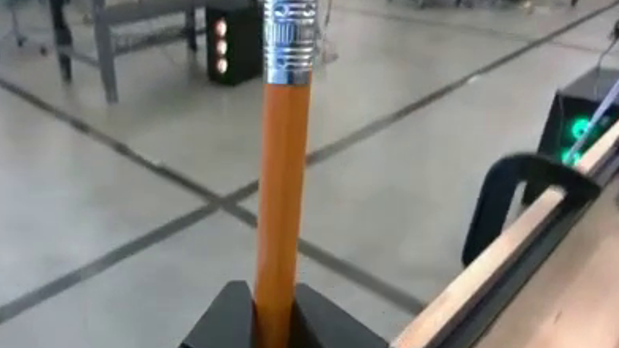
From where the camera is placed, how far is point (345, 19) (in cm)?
519.3

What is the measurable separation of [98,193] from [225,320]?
2.390 meters

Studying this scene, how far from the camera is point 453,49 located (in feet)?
14.406

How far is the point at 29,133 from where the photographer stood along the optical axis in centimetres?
280.4

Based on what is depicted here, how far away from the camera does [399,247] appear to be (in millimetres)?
2015

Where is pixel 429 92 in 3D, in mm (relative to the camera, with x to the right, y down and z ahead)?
(769, -523, 3546)

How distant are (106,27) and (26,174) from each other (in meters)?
1.204

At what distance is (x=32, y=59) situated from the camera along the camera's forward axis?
4.024 meters

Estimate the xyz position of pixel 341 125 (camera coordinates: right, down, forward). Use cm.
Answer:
(17.2, -27.2, 303.4)

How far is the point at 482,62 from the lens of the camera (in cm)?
411.1

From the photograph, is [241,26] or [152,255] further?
[241,26]

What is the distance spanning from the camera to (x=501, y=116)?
10.535ft

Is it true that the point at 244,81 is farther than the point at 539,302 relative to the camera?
Yes

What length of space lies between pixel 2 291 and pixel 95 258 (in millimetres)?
347

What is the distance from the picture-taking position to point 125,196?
2.254 meters

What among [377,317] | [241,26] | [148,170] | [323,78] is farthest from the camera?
[323,78]

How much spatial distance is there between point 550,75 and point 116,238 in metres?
3.206

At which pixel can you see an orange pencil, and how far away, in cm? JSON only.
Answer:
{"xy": [281, 170], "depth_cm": 8.5}
